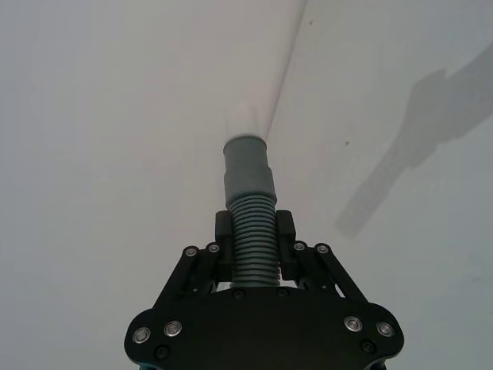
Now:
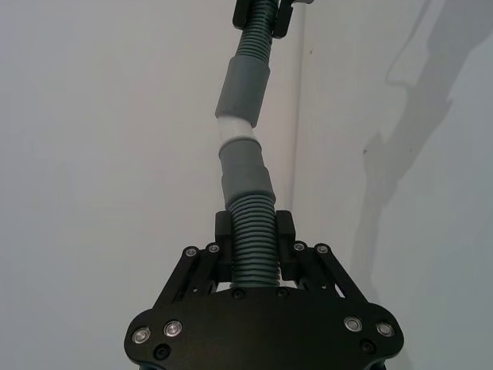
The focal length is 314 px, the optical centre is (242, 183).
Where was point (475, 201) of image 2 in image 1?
[463, 228]
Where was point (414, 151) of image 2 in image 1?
[411, 162]
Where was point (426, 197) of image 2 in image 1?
[414, 211]
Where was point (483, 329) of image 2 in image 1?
[442, 349]
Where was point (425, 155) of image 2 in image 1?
[422, 169]
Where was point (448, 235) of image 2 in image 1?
[427, 254]
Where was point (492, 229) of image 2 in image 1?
[473, 260]
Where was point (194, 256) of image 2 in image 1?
on the gripper
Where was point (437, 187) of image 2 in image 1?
[426, 205]
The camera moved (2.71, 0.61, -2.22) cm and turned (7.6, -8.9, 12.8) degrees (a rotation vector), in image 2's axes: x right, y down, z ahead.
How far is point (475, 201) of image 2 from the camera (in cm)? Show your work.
Match in image 1: (463, 228)
Lens distortion: small
Without the rotation = (463, 228) rotated by (-7.6, 8.9, -12.8) degrees = (561, 216)
Disparity in x = 561 - 475 = 86 px
Pixels from centre = 561 - 242 = 319 px
Depth = (focal length * move right - pixels from centre * move ahead) / disparity = (314 * 2.71 - 319 * (-2.22)) / 86 = (850.94 - (-708.18)) / 86 = 1559.12 / 86 = 18.1 cm
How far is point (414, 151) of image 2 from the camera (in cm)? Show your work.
Match in image 1: (411, 162)
Lens distortion: small
Without the rotation = (411, 162) rotated by (-7.6, 8.9, -12.8) degrees = (473, 157)
Disparity in x = 473 - 414 = 59 px
Pixels from centre = 473 - 242 = 231 px
Depth = (focal length * move right - pixels from centre * move ahead) / disparity = (314 * 2.71 - 231 * (-2.22)) / 59 = (850.94 - (-512.82)) / 59 = 1363.76 / 59 = 23.1 cm
